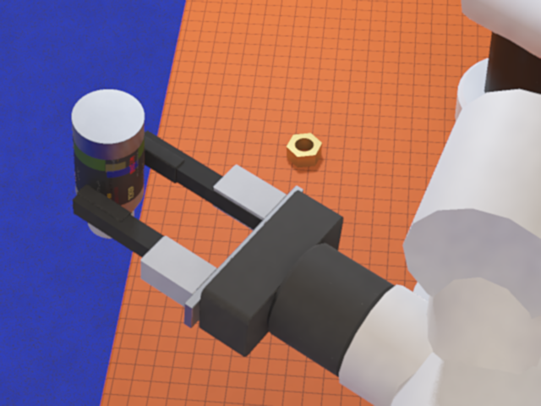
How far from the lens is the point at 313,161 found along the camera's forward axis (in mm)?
1206

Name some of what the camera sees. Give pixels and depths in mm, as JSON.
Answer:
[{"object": "bottle", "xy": [110, 147], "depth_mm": 854}]

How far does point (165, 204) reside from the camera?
3.882 ft

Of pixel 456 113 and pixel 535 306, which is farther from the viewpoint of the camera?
pixel 456 113

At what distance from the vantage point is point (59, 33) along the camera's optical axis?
8.187 ft

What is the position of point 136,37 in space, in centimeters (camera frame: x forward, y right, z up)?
(248.6, -22.9, 28.3)

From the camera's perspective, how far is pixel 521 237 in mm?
739

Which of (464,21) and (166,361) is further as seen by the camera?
(464,21)

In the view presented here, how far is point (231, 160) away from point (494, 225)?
501 mm

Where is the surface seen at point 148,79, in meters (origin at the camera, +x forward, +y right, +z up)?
(2.413, -0.203, 0.204)

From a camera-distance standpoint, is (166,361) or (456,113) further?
(456,113)

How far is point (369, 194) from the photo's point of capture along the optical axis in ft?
3.898

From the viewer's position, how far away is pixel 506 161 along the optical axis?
2.493ft

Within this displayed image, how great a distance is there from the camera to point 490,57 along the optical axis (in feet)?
3.885

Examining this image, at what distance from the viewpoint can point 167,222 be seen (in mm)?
1170

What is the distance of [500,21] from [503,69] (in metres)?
0.055

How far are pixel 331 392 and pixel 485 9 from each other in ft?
1.058

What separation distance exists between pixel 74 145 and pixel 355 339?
8.18 inches
